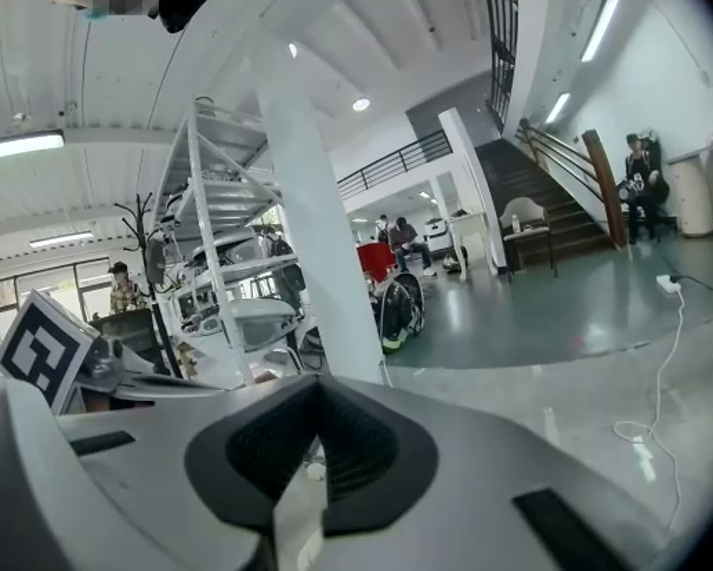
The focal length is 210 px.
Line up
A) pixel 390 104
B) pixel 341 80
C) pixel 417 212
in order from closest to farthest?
pixel 341 80, pixel 390 104, pixel 417 212

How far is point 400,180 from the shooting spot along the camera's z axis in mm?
5523

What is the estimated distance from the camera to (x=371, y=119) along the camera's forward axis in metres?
5.427

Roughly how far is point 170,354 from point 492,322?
1.988 metres

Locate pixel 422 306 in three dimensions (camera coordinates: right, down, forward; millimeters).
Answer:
(463, 148, 1470)

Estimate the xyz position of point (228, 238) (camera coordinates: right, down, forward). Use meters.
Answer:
(-0.700, -0.256, 0.994)

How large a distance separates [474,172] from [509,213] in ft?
1.947

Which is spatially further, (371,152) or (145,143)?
(371,152)

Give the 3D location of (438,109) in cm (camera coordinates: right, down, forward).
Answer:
(249.4, -479.6, 463.6)

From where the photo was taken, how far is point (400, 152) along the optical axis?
17.392 feet

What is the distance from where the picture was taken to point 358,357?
1037 mm

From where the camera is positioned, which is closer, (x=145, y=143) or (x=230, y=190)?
(x=230, y=190)

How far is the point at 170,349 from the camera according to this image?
0.965 meters

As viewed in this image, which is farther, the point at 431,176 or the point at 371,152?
the point at 371,152

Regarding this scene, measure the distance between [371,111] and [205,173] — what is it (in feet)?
21.324

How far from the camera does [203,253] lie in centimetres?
95.5

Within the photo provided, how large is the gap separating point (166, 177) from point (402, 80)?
656.2 cm

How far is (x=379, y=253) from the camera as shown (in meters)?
2.556

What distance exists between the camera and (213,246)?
67.8 centimetres

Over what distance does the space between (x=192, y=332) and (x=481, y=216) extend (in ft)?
9.746

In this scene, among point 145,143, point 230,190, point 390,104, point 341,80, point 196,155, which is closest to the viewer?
point 196,155

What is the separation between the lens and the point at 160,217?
133.7 centimetres

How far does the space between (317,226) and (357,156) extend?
633.7cm
